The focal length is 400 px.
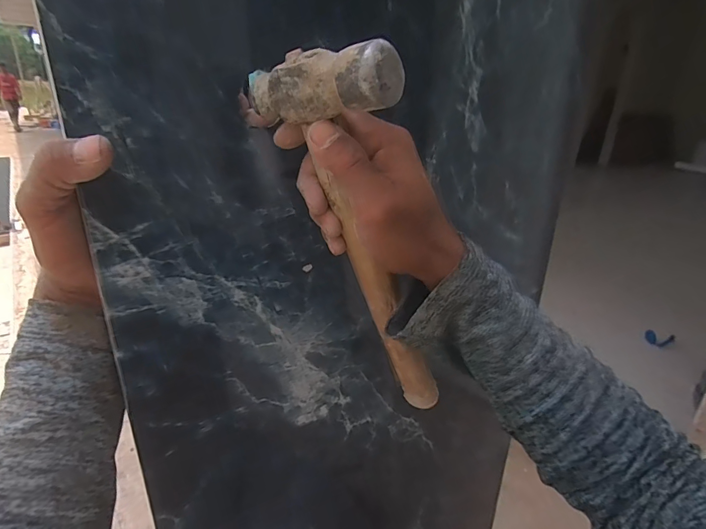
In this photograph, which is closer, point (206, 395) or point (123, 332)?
point (123, 332)

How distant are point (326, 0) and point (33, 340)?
0.955 ft

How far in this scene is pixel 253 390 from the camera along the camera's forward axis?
334mm

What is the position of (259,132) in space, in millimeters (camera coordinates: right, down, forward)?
(-65, -91, 272)

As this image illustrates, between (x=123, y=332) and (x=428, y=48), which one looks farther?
(x=428, y=48)

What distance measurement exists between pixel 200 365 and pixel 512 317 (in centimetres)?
22.5

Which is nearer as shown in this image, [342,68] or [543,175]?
[342,68]

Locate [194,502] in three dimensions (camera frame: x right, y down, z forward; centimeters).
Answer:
(-13.3, 20.0, 32.8)

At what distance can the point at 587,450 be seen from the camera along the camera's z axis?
0.281m

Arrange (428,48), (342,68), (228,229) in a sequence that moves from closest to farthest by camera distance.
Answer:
1. (342,68)
2. (228,229)
3. (428,48)

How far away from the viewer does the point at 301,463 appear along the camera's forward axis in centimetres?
40.4

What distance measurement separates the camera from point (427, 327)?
0.282 meters

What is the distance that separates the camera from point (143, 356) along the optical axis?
264 millimetres

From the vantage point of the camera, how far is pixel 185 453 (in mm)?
308

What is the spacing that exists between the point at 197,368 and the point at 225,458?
0.099 meters

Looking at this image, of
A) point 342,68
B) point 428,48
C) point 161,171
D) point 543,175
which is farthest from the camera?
point 543,175

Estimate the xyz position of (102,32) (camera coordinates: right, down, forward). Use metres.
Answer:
(-0.130, -0.120, 0.201)

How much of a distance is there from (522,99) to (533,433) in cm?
36.5

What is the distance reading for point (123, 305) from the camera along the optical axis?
0.245 metres

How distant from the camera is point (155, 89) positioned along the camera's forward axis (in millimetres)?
225

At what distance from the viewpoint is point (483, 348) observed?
280mm

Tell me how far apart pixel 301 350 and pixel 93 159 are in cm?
22.5

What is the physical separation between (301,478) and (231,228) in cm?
28.3
